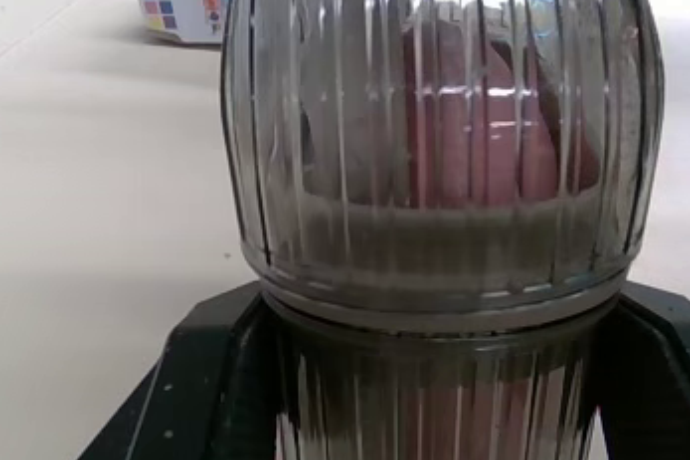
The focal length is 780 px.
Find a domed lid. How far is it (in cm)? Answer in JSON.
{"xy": [440, 66], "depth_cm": 7.3}
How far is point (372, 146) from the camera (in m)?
0.074
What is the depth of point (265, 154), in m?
0.079
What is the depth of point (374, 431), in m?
0.085
